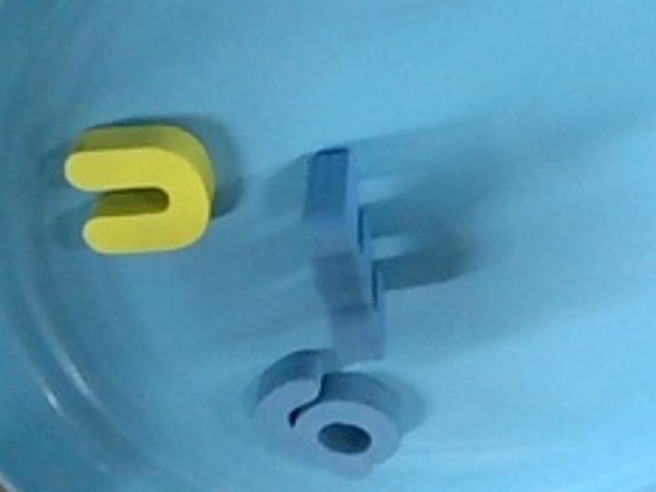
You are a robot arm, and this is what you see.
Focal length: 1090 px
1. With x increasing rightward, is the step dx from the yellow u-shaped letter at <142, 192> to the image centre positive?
yes
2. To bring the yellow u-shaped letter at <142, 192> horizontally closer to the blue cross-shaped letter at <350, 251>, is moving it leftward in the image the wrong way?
yes
